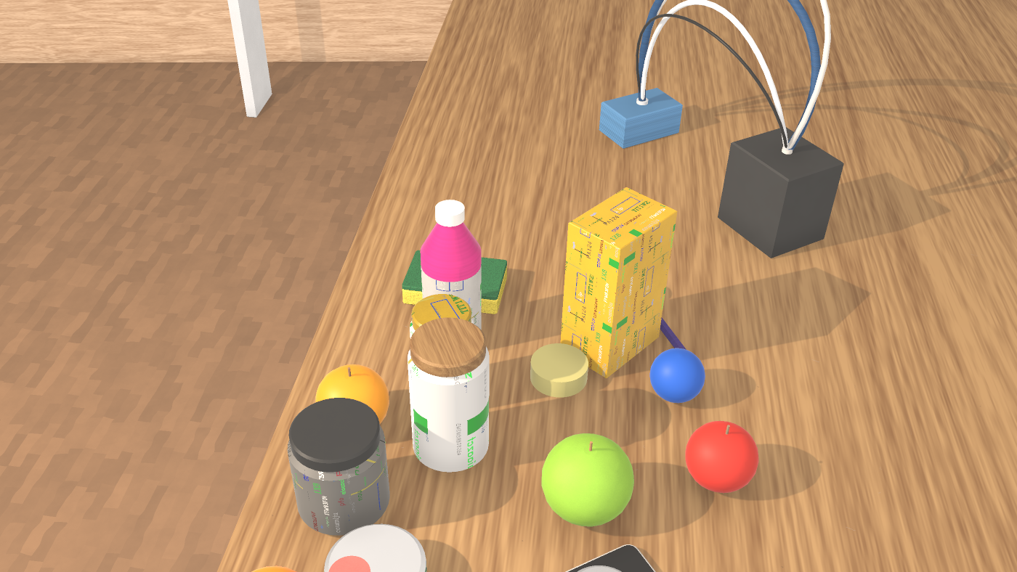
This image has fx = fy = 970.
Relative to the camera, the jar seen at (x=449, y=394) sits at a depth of 0.864 meters.
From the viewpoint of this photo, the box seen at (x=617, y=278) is 0.958 meters away.
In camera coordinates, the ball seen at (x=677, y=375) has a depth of 0.978 meters.
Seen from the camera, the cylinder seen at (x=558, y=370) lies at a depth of 1.019 meters.
